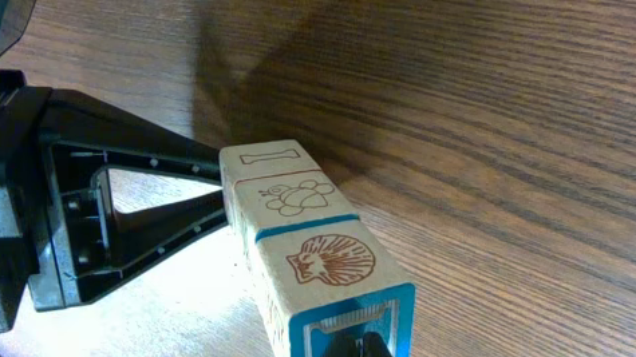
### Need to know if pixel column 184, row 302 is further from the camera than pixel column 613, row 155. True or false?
true

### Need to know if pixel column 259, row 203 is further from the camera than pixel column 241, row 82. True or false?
false

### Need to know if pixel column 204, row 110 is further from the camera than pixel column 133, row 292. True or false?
false

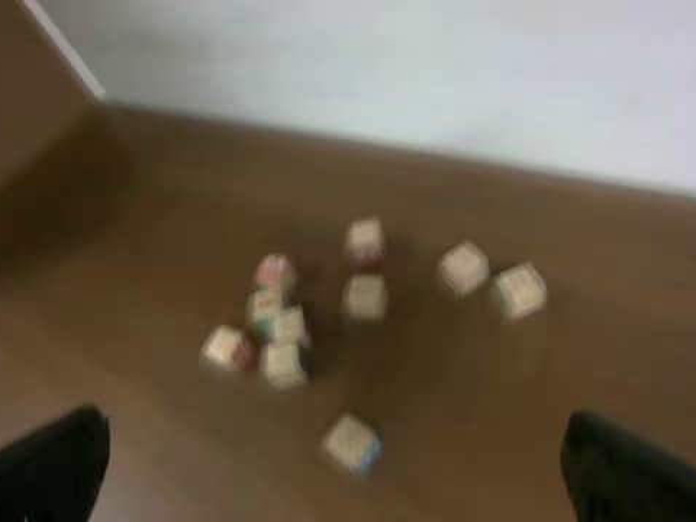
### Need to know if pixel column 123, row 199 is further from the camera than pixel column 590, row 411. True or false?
true

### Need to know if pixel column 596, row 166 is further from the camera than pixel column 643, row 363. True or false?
true

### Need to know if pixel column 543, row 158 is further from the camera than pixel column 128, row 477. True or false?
true

